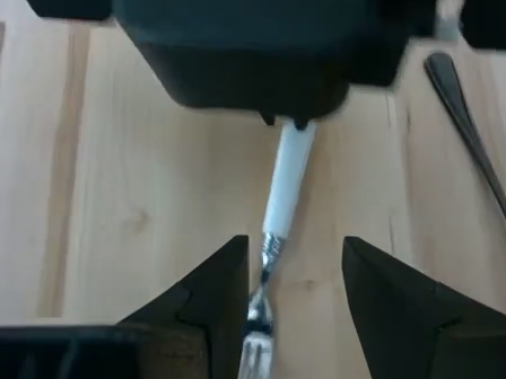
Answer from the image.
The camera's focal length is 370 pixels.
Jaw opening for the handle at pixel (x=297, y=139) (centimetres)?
Somewhere near 1.5 centimeters.
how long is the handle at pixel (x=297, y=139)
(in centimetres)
It measures roughly 5.8 centimeters.
